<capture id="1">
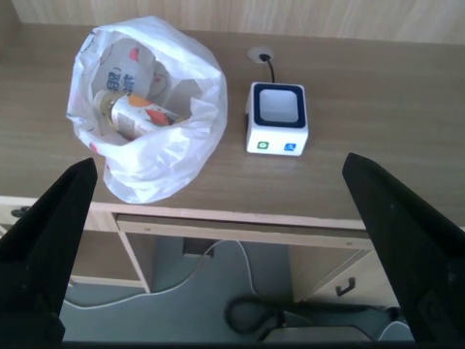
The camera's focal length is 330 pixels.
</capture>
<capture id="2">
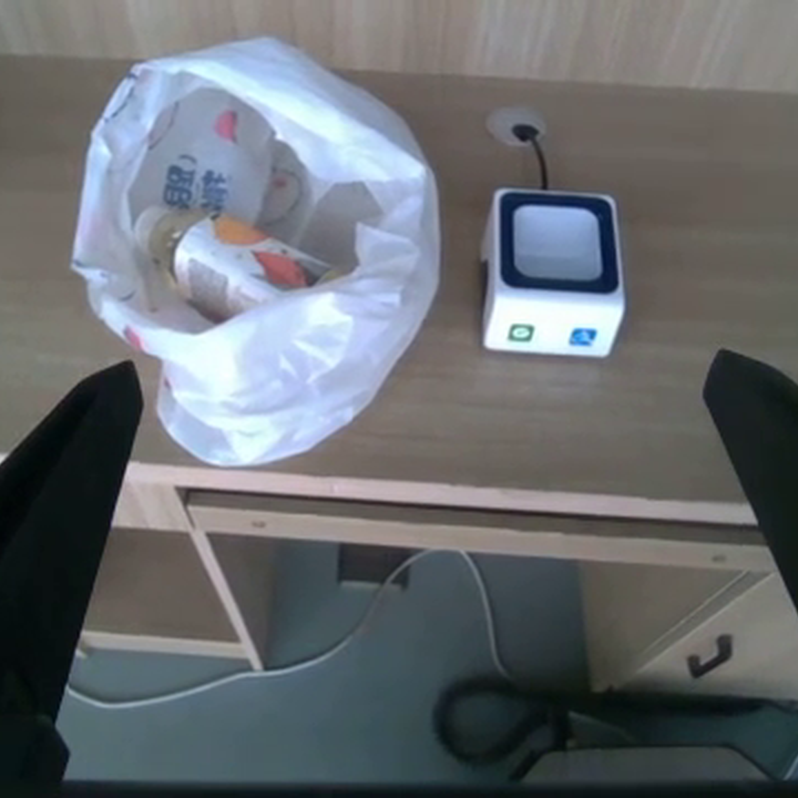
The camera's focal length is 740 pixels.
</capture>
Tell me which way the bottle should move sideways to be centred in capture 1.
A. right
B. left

A

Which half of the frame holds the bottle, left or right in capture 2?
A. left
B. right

A

